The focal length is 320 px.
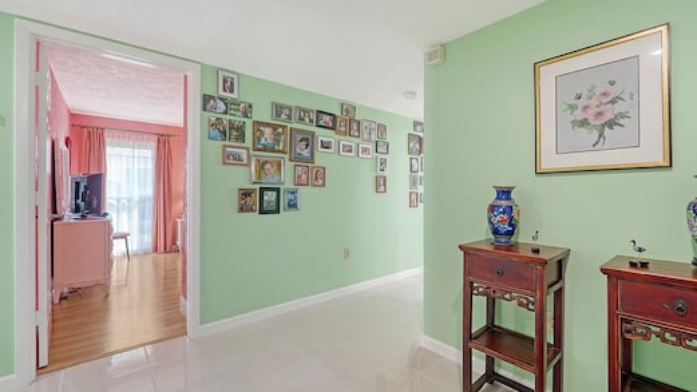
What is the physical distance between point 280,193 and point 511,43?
231 cm

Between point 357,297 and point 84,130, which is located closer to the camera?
point 357,297

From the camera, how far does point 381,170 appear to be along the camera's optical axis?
3995mm

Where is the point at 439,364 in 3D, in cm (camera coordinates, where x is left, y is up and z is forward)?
(-64, -116, 217)

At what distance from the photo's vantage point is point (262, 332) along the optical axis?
2765 mm

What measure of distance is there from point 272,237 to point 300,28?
1.88 meters

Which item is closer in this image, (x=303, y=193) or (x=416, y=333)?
(x=416, y=333)

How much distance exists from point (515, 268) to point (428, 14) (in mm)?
1539

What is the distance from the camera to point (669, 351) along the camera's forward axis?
1.29 meters

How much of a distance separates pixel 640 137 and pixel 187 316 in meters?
3.23

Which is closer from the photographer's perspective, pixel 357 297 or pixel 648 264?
pixel 648 264

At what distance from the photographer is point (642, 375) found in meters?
1.37

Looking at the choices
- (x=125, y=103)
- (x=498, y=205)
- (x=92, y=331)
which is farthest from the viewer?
(x=125, y=103)

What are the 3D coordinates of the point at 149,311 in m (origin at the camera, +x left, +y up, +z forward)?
(1.90, -1.11, 3.30)

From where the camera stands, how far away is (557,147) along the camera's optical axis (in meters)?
1.64

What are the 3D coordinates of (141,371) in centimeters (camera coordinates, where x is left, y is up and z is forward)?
(133, -114, 223)

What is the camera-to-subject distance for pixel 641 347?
4.51 ft

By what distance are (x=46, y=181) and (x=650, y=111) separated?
3559 mm

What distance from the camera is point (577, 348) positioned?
159 centimetres

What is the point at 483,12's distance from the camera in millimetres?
1804

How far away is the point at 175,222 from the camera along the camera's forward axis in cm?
628

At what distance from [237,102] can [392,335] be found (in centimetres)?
240

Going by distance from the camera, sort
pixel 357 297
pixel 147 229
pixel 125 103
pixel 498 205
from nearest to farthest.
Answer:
pixel 498 205
pixel 357 297
pixel 125 103
pixel 147 229
